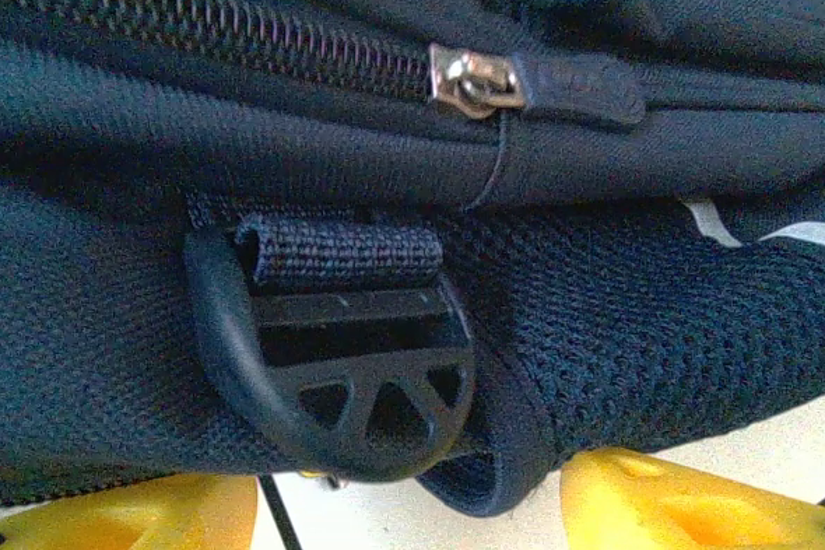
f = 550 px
How far is the black strap buckle near <339, 377> displaced sideways from the gripper fingers?
Answer: left: 0.8 cm
What is the Euclidean distance from the gripper fingertips to the student bag near <87, 335>?
Answer: about 5.6 cm
Up or down from the gripper's aim in the wrist cam: how far to the black strap buckle near <339, 377>?
Answer: up: 3.2 cm
